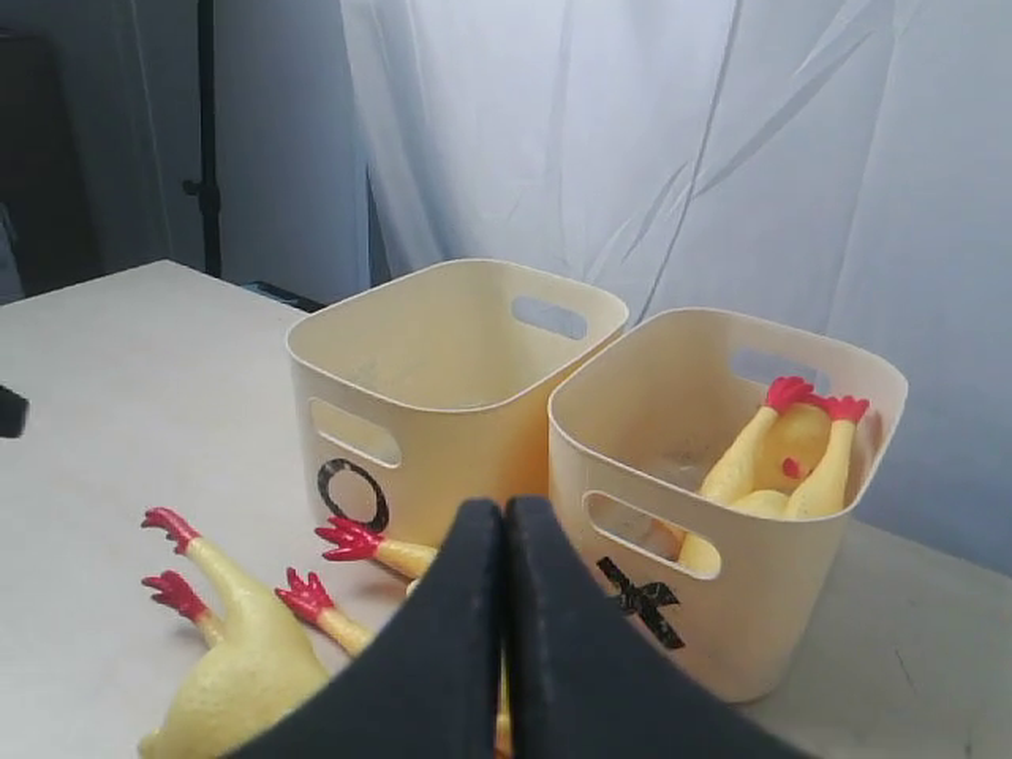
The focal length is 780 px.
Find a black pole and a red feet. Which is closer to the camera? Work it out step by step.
Black pole: pixel (206, 190), depth ≈ 107.1 cm
Red feet: pixel (174, 593), depth ≈ 47.4 cm
Depths: 47.4 < 107.1
Answer: red feet
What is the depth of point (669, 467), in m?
0.63
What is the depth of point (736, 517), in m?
0.37
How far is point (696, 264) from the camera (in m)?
0.74
